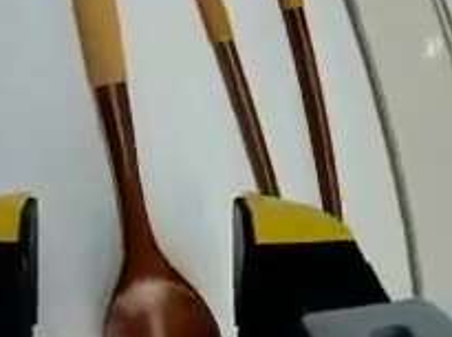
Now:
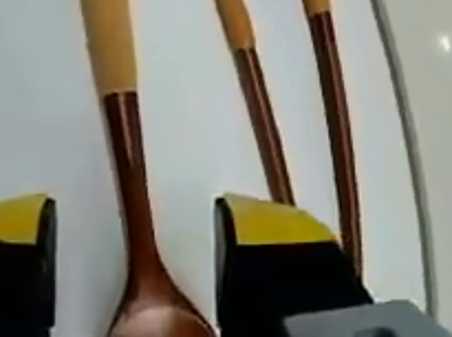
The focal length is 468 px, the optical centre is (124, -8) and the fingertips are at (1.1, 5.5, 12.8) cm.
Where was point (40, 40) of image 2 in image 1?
[35, 40]
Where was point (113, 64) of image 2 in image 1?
[104, 59]
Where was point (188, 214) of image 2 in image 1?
[176, 194]
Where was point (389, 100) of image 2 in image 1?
[362, 85]
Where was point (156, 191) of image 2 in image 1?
[146, 175]
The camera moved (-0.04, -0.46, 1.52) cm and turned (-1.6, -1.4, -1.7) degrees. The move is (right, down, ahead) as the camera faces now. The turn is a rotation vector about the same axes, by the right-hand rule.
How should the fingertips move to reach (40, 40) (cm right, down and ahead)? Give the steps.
In image 1: (35, 40)
Lens distortion: small
Without the rotation = (35, 40) rotated by (1.6, 1.4, 1.7) degrees = (46, 24)
Disparity in y = 24 − 40 = -16 px
Pixels from centre = 24 − (-8) = 32 px
Depth = (focal length × move down − pixels from centre × move ahead) / disparity = (468 × (-0.46) − 32 × 1.52) / (-16) = (-215.28 − 48.64) / (-16) = -263.92 / (-16) = 16.5 cm
Right of the camera = (x − centre x) × depth / focal length = (40 − 124) × 16.5 / 468 = -3.0 cm
Down from the camera = (y − centre y) × depth / focal length = (40 − (-8)) × 16.5 / 468 = 1.7 cm
Offset = (right, down, depth) − fingertips = (-3.0, 1.7, 16.5) − (1.1, 5.5, 12.8) = (-4.1, -3.8, 3.7) cm
Between the fingers? no
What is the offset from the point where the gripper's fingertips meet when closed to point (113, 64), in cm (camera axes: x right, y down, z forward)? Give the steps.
In image 1: (104, 59)
Lens distortion: small
Without the rotation = (104, 59) rotated by (1.6, 1.4, 1.7) degrees = (114, 45)
Disparity in y = 45 − 64 = -19 px
Pixels from centre = 45 − (-8) = 53 px
Depth = (focal length × move down − pixels from centre × move ahead) / disparity = (468 × (-0.46) − 53 × 1.52) / (-19) = (-215.28 − 80.56) / (-19) = -295.84 / (-19) = 15.6 cm
Right of the camera = (x − centre x) × depth / focal length = (113 − 124) × 15.6 / 468 = -0.4 cm
Down from the camera = (y − centre y) × depth / focal length = (64 − (-8)) × 15.6 / 468 = 2.4 cm
Offset = (right, down, depth) − fingertips = (-0.4, 2.4, 15.6) − (1.1, 5.5, 12.8) = (-1.5, -3.1, 2.8) cm
Between the fingers? no
